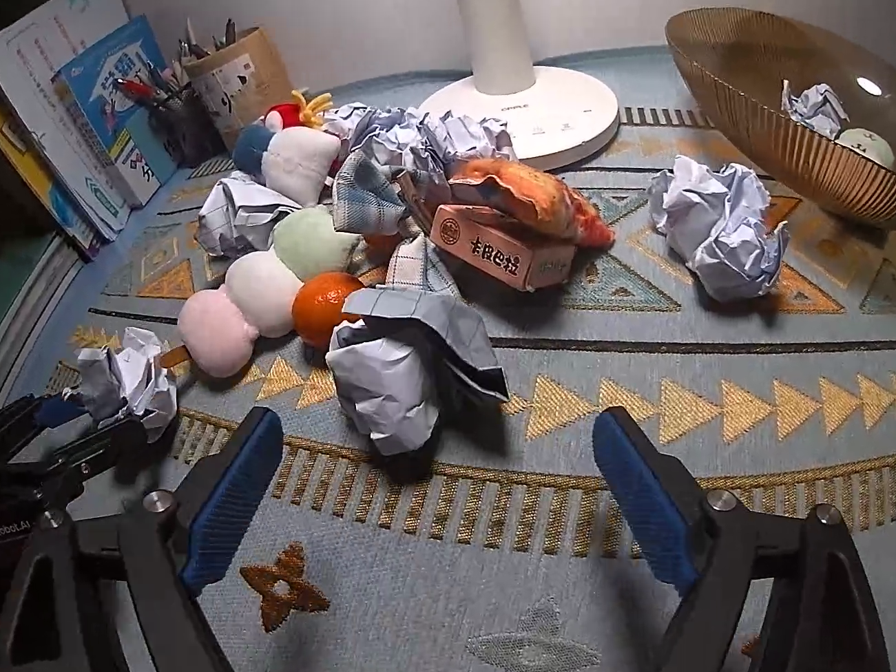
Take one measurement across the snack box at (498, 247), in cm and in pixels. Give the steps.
Actual size: about 7.0 cm
Opposite edges: (432, 219), (568, 277)
Size in the image = sqrt((568 - 432)^2 + (277 - 219)^2) = 148 px
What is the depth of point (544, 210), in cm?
15.0
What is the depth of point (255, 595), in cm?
13.4
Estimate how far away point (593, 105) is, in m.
0.271
